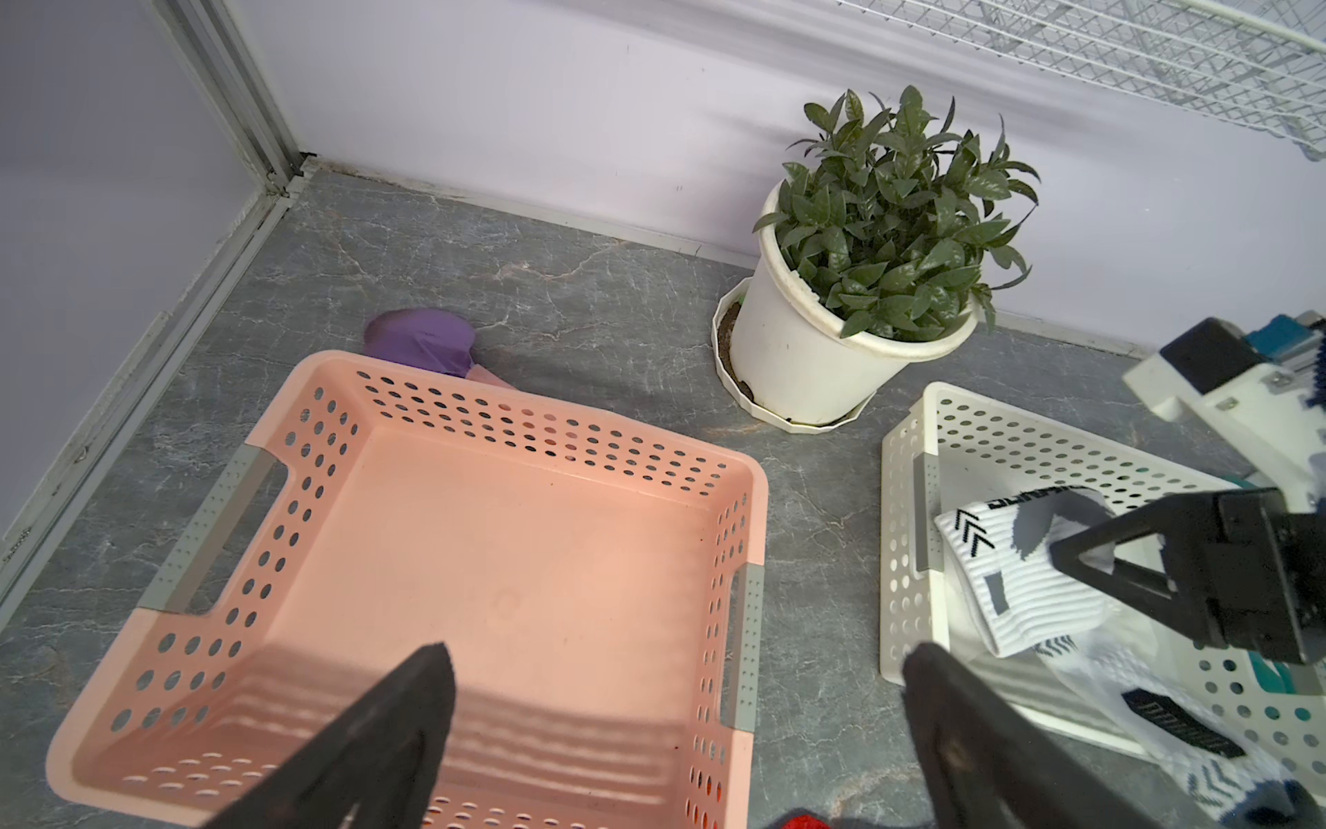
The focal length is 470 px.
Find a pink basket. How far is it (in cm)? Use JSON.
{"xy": [547, 423], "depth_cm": 31.7}
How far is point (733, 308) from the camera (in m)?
0.467
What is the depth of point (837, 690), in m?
0.335
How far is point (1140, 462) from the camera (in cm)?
39.6
